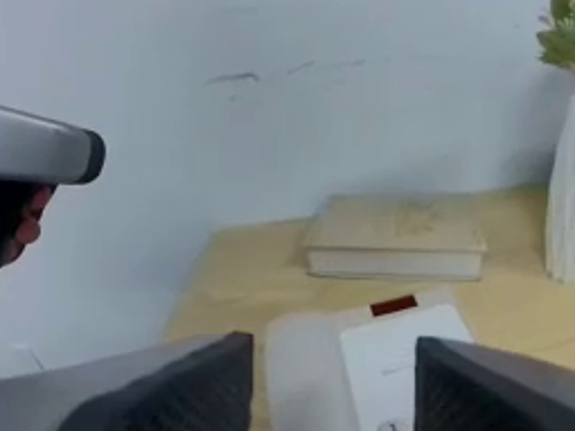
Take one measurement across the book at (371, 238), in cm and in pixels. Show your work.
Real size ≈ 22.5 cm
Opposite edges: (305, 238), (483, 238)
Size in the image = 483 − 305 = 178 px
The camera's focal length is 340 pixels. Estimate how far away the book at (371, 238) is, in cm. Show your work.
Distance from the camera = focal length × real size / size in the image = 340 × 22.5 / 178 = 43.0 cm
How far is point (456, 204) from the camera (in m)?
0.48
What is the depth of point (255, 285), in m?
0.44
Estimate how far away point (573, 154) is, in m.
0.31
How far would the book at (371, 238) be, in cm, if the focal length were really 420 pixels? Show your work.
Distance from the camera = focal length × real size / size in the image = 420 × 22.5 / 178 = 53.1 cm
